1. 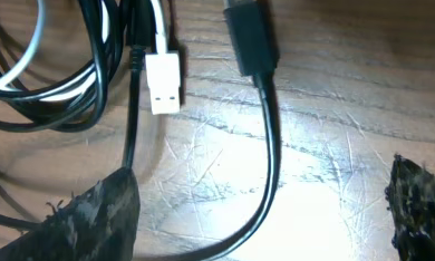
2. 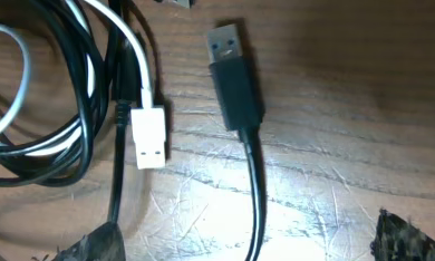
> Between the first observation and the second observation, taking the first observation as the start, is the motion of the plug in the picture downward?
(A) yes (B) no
A
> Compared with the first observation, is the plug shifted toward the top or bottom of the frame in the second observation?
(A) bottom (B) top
A
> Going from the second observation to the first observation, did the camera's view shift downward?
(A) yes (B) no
A
